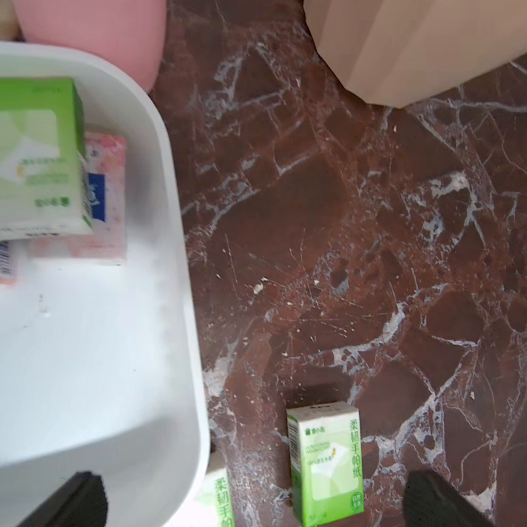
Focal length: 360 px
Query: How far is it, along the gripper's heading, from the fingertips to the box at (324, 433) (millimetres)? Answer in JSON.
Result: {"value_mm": 126}
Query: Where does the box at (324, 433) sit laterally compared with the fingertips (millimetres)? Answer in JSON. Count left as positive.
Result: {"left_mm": -53}
